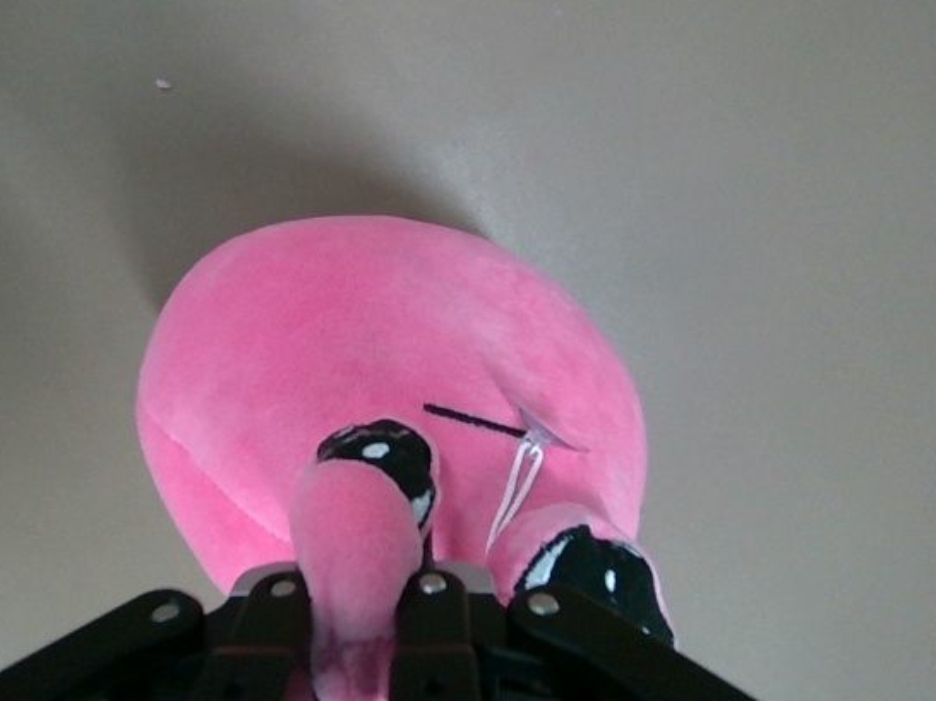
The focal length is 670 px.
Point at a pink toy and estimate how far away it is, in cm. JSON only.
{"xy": [369, 383], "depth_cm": 22.4}
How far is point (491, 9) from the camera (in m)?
0.340
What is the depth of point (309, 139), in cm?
34.7
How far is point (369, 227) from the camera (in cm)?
29.6
